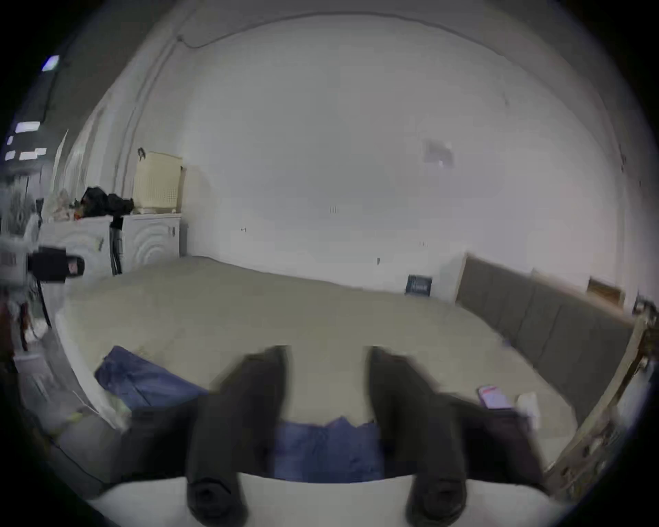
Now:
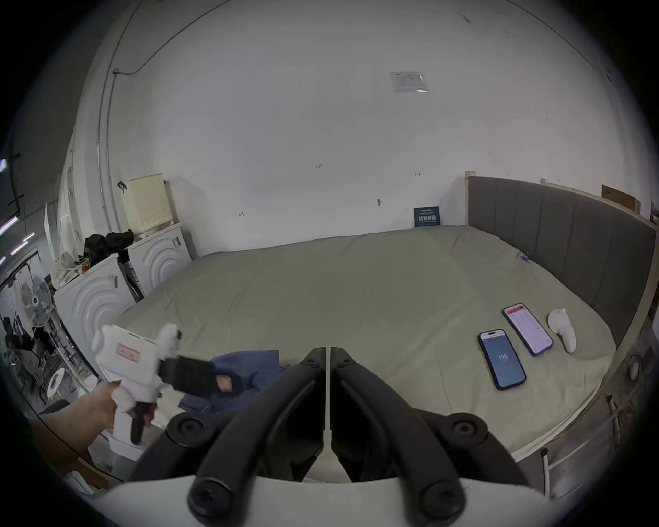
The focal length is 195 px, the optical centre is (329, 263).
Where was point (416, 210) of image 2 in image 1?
[411, 277]
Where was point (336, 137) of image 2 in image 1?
[358, 187]
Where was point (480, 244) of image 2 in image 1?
[465, 323]
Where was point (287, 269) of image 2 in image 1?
[276, 300]
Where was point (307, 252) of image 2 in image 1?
[298, 289]
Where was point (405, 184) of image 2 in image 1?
[408, 250]
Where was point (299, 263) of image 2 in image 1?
[289, 299]
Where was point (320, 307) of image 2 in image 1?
[306, 351]
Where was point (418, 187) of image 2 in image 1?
[418, 256]
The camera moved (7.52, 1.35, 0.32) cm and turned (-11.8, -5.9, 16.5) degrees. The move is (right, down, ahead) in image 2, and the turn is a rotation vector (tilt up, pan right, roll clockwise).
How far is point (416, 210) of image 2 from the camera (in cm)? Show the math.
Same point in image 1: (411, 277)
Lens distortion: too large to triangulate
Depth ≈ 114.6 cm
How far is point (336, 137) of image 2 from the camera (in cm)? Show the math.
Same point in image 1: (358, 187)
Lens distortion: too large to triangulate
Depth ≈ 103.0 cm
